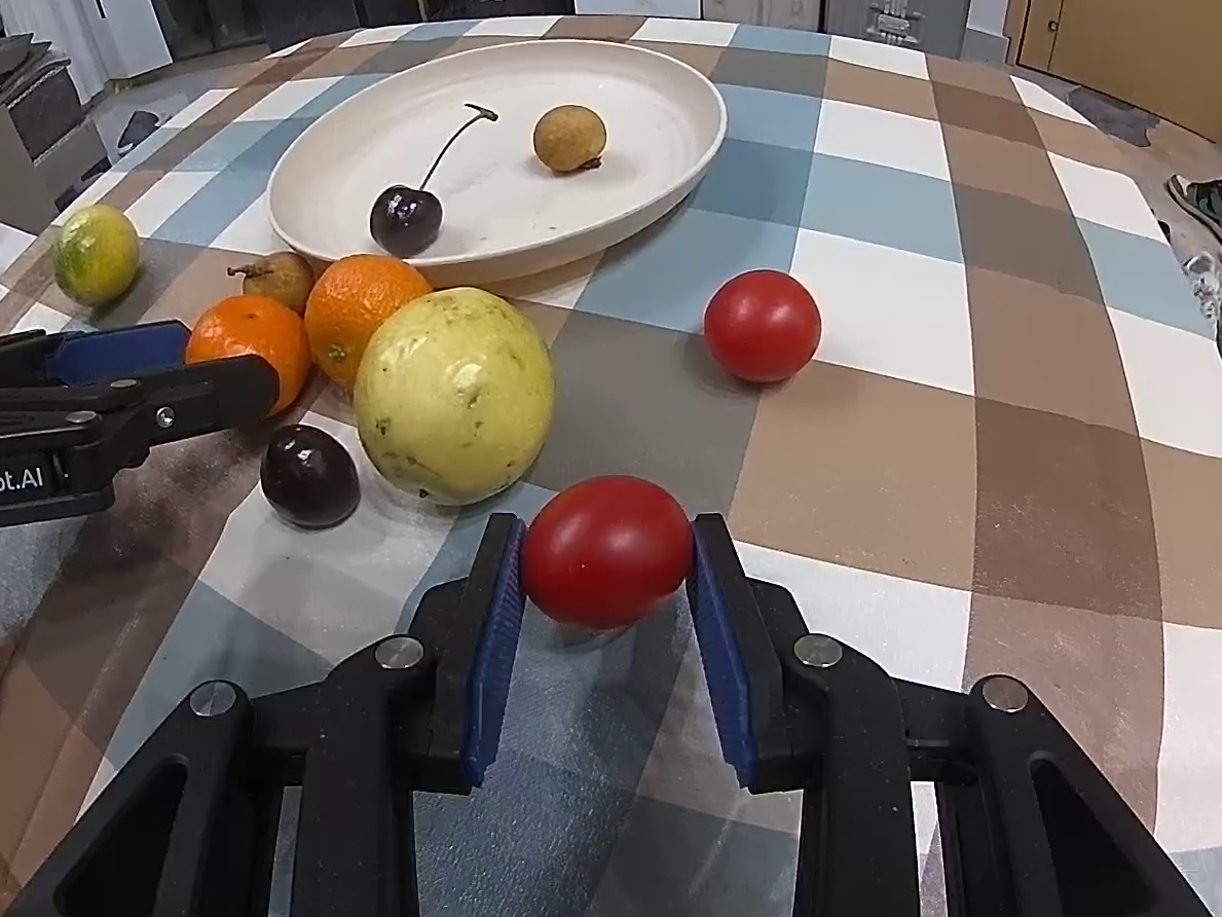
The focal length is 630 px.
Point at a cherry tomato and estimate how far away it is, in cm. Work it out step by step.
Location: (761, 327)
Opposite edges: (720, 286), (803, 368)
Size in the image = √((803 − 720)² + (368 − 286)²) = 117 px
True size ≈ 3.7 cm
Distance = focal length × true size ÷ size in the image = 630 × 3.7 ÷ 117 = 19.9 cm
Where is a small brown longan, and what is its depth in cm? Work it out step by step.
Location: (568, 138)
Opposite edges: (532, 140), (606, 140)
Size in the image = 606 − 532 = 74 px
True size ≈ 3.5 cm
Distance = focal length × true size ÷ size in the image = 630 × 3.5 ÷ 74 = 29.8 cm
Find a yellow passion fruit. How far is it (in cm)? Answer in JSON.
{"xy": [454, 397], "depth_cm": 15.1}
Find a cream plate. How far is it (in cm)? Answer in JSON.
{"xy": [658, 79], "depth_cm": 32.7}
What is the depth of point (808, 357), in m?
0.20
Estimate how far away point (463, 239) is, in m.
0.27
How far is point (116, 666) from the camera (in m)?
0.15
